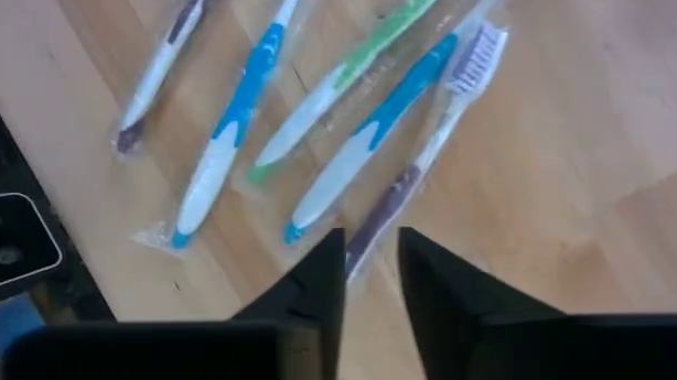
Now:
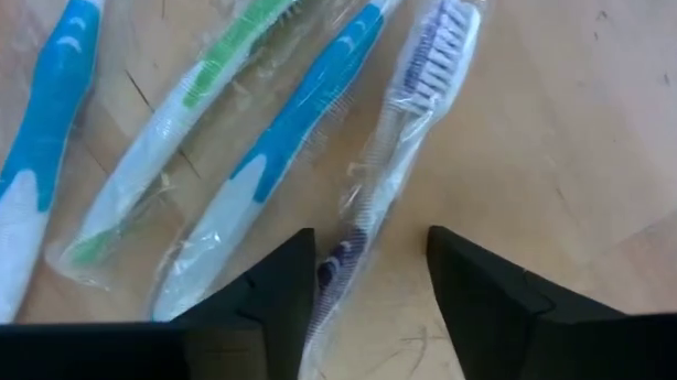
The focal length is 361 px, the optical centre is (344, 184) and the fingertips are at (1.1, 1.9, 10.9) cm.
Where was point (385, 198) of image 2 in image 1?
[435, 148]
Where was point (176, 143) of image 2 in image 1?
[324, 111]
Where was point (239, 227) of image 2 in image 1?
[355, 166]
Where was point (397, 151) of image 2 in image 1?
[446, 118]
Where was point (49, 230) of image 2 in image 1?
[236, 160]
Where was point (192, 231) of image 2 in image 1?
[326, 166]
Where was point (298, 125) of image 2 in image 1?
[400, 104]
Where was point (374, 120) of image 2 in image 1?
[433, 97]
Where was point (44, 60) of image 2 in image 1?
[252, 57]
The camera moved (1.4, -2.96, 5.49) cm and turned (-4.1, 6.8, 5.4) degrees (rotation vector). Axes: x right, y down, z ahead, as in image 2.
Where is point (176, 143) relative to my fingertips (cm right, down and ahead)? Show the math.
Same point in image 1: (324, 111)
Lens distortion: small
Corrected for the turn = (324, 111) rotated by (4.1, -6.8, -5.4) degrees = (272, 87)
Shift in x = 272 - 176 = 96 px
Pixels from centre = 272 - 344 = -72 px
Depth = (focal length · move right - pixels from centre · move ahead) / shift = (361 · 1.4 - (-72) · 5.49) / 96 = (505.4 - (-395.28)) / 96 = 900.68 / 96 = 9.4 cm
Right of the camera = (x - centre x) · depth / focal length = (176 - 344) · 9.4 / 361 = -4.4 cm
Down from the camera = (y - centre y) · depth / focal length = (143 - 184) · 9.4 / 361 = -1.1 cm
From the fingertips = (right, down, depth) - fingertips = (-4.4, -1.1, 9.4) - (1.1, 1.9, 10.9) = (-5.5, -3.0, -1.5) cm
Between the fingers? no
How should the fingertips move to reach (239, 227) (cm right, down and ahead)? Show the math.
Same point in image 1: (355, 166)
Lens distortion: small
Corrected for the turn = (355, 166) rotated by (4.1, -6.8, -5.4) degrees = (309, 141)
Shift in y = 141 - 227 = -86 px
Pixels from centre = 141 - 184 = -43 px
Depth = (focal length · move down - pixels from centre · move ahead) / shift = (361 · (-2.96) - (-43) · 5.49) / (-86) = (-1068.56 - (-236.07)) / (-86) = -832.49 / (-86) = 9.7 cm
Right of the camera = (x - centre x) · depth / focal length = (239 - 344) · 9.7 / 361 = -2.8 cm
Down from the camera = (y - centre y) · depth / focal length = (227 - 184) · 9.7 / 361 = 1.2 cm
From the fingertips = (right, down, depth) - fingertips = (-2.8, 1.2, 9.7) - (1.1, 1.9, 10.9) = (-3.9, -0.7, -1.2) cm
Between the fingers? maybe
